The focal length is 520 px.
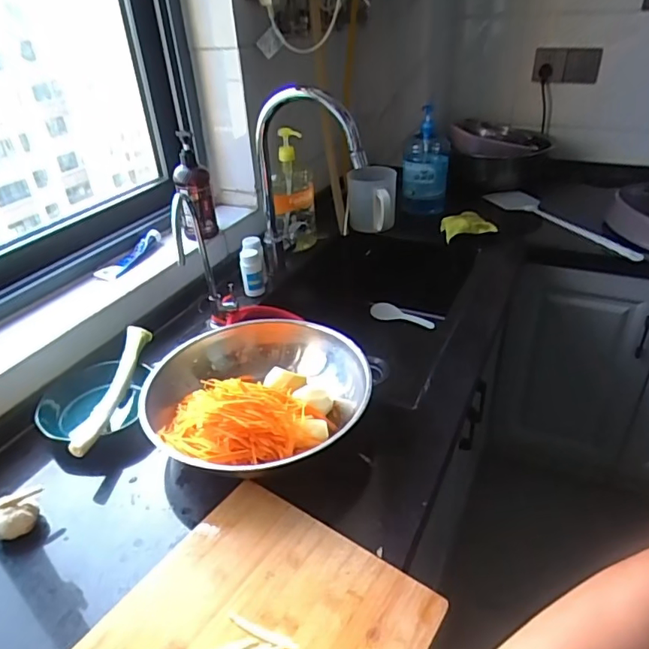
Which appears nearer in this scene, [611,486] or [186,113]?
[186,113]

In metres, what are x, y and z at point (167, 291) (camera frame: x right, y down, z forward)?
(-0.299, -0.064, 0.988)

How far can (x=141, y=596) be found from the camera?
51.7cm

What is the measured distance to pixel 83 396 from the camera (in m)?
0.81

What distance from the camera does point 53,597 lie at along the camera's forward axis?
0.55 metres

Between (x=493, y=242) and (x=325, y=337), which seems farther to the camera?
(x=493, y=242)

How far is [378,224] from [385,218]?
0.070 ft

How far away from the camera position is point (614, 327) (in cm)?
121.5

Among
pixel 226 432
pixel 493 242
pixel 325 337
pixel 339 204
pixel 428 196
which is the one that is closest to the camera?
pixel 226 432

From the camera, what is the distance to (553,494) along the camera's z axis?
1256 mm

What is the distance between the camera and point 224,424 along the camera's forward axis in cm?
62.7

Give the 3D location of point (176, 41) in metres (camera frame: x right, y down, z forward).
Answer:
(-0.266, -0.510, 0.933)

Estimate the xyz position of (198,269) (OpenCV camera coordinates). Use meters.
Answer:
(-0.247, -0.108, 1.014)

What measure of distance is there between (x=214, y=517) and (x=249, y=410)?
12.9cm

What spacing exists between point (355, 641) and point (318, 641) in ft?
0.11

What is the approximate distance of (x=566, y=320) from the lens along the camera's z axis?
4.079 feet

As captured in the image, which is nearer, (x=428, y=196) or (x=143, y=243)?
(x=143, y=243)

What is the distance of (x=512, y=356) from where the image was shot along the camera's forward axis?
1.27m

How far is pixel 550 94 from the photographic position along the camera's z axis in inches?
62.51

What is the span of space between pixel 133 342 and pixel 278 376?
0.25 m

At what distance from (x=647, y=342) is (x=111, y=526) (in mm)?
1172

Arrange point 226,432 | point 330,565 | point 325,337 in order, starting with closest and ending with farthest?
point 330,565 < point 226,432 < point 325,337

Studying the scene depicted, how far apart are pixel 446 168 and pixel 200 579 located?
1.16 meters
